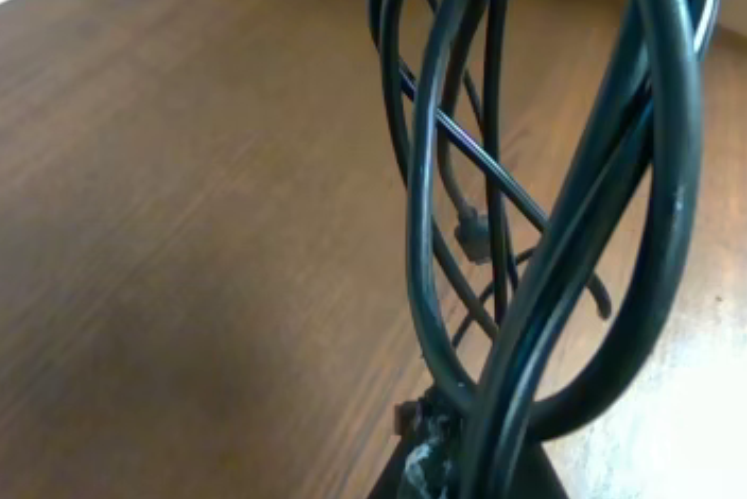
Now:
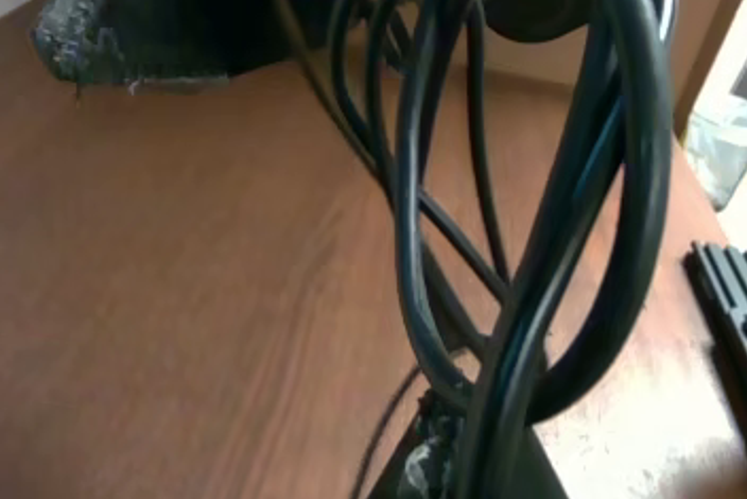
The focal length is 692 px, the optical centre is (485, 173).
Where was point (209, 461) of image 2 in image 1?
[378, 335]
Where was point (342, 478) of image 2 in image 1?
hidden
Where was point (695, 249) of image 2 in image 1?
out of view
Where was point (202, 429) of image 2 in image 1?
[376, 304]
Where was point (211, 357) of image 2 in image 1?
[391, 240]
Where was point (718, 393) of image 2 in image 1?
out of view
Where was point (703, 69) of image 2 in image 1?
out of view
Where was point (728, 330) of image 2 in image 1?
out of view
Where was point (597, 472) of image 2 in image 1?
out of view
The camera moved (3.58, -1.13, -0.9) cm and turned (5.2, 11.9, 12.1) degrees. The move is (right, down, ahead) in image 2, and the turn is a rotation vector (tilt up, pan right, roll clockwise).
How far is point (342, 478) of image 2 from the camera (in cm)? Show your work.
In image 1: hidden, so can't triangulate
Depth ≈ 38.7 cm
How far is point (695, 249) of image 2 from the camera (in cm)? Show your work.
In image 1: out of view, so can't triangulate
Depth ≈ 63.1 cm
